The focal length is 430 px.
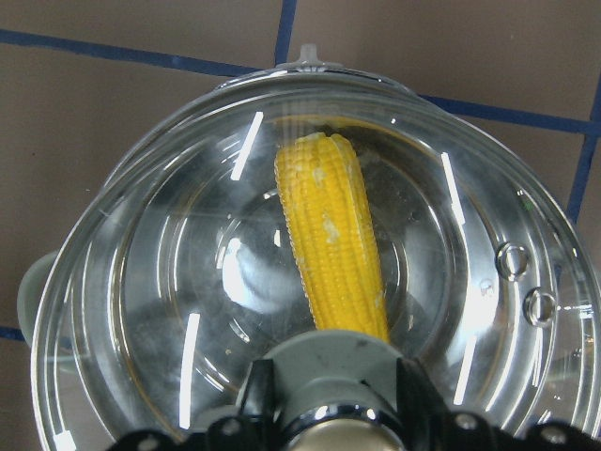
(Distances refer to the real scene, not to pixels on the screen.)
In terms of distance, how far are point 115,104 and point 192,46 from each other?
75mm

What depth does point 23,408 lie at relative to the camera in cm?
37.2

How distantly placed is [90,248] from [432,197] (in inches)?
7.17

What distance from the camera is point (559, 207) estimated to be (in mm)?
195

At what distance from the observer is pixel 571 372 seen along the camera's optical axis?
20.9 centimetres

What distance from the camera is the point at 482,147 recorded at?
0.198m

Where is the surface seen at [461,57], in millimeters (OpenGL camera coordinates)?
(115, 121, -320)

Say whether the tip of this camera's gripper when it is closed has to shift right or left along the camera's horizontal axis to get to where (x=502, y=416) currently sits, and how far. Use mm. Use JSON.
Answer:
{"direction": "right", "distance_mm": 92}

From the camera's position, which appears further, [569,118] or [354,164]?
[569,118]

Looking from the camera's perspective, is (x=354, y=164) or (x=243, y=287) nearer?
(x=354, y=164)

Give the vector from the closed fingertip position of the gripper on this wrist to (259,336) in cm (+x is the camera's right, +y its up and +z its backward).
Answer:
(-4.2, -1.7, -13.5)

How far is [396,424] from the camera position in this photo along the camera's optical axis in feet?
0.419

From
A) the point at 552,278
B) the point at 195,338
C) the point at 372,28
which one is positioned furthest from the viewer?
the point at 372,28

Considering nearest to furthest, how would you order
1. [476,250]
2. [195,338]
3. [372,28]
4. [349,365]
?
[349,365] < [476,250] < [195,338] < [372,28]

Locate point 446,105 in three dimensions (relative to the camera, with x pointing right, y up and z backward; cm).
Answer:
(10.5, 8.7, -32.4)

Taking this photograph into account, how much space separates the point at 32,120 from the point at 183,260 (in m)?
0.185

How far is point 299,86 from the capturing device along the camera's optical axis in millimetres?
204

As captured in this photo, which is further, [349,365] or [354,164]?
[354,164]

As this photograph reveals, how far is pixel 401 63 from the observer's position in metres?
0.321

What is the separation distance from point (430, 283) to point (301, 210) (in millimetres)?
98

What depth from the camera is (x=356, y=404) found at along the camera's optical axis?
12.9 cm

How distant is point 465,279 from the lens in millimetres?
260

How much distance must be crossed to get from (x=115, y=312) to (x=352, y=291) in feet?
0.424

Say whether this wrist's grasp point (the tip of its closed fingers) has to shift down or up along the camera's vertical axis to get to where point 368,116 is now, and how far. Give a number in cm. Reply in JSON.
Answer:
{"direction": "up", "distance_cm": 11.2}

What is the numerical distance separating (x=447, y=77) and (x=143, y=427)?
0.990 feet

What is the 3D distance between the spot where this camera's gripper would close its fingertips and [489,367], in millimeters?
123

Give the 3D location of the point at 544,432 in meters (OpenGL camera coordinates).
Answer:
(0.057, -0.051, -0.104)
